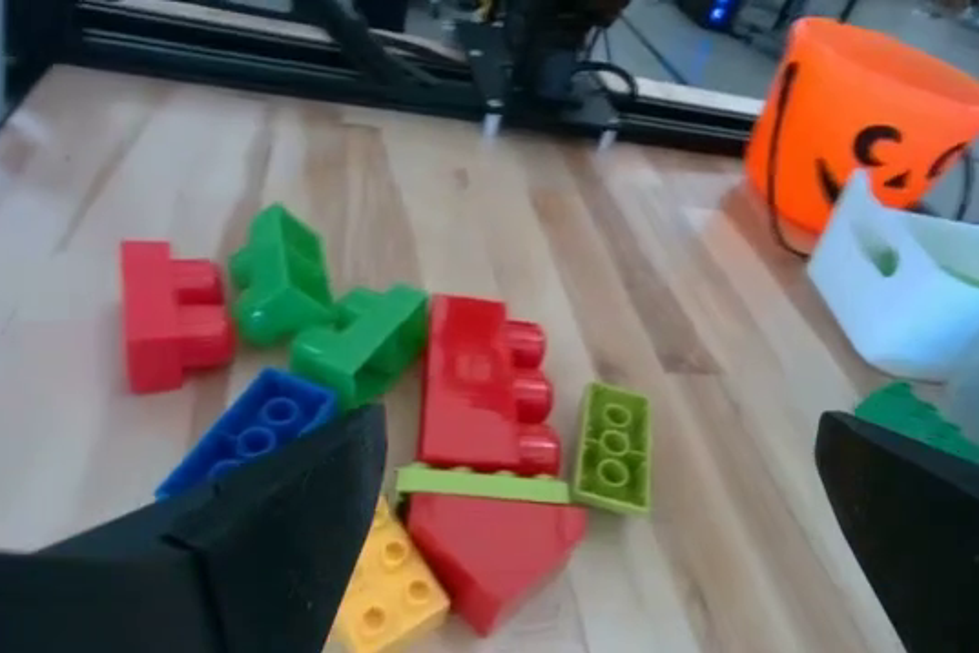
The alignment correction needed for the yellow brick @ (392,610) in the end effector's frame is 6.1 cm to the left and 9.4 cm down.
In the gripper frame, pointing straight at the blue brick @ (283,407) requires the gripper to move down.
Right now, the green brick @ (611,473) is 15.3 cm from the gripper tips.
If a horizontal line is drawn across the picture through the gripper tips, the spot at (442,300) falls above it.
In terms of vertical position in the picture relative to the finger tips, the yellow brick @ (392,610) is further down.
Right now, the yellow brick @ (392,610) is 12.3 cm from the gripper tips.
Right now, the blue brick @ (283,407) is 17.1 cm from the gripper tips.
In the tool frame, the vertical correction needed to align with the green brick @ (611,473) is 9.2 cm down.
